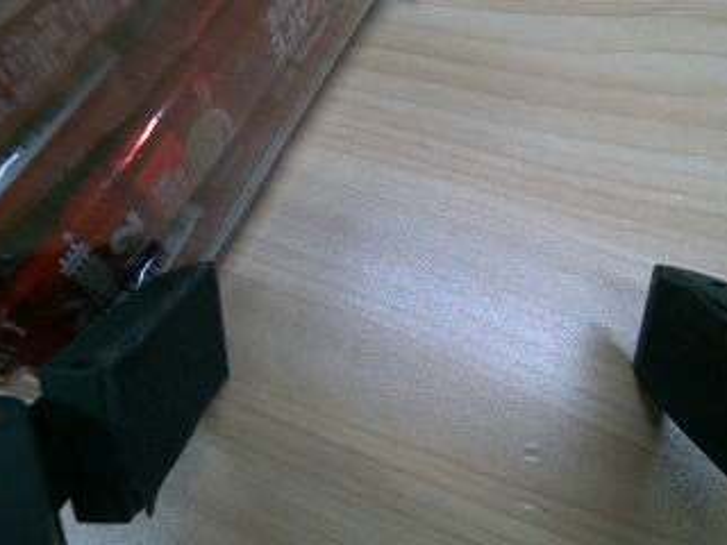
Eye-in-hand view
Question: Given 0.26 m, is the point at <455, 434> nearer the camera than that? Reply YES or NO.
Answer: YES.

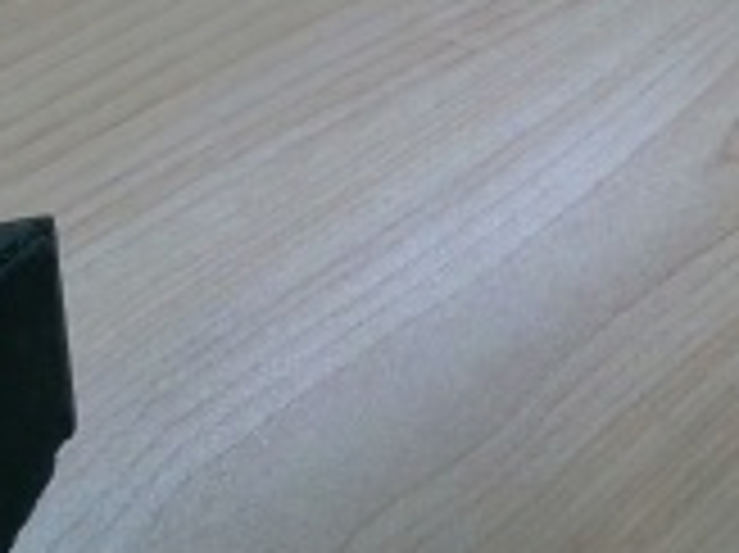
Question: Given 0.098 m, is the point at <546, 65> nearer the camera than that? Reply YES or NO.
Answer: NO.

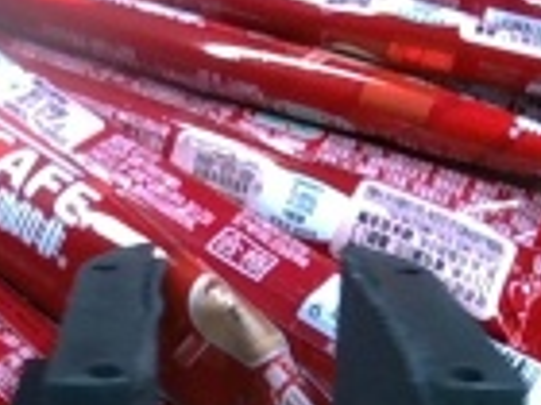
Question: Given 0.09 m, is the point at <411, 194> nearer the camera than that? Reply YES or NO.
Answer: NO.

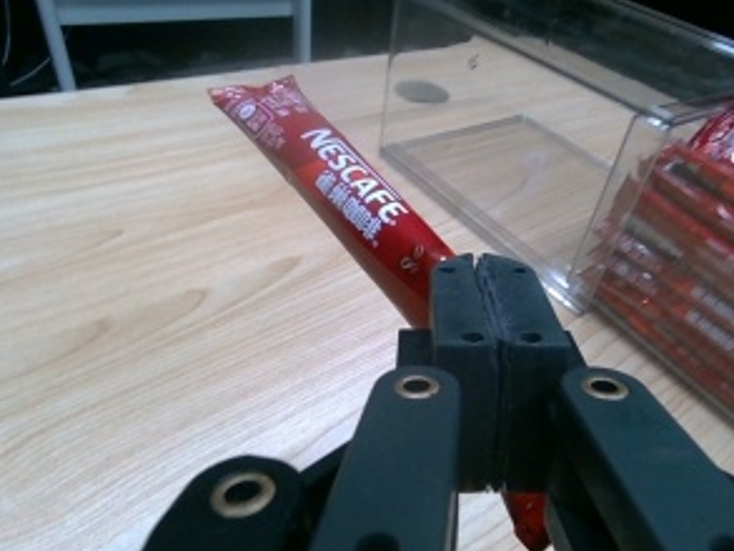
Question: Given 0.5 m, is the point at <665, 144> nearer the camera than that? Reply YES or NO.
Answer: YES.

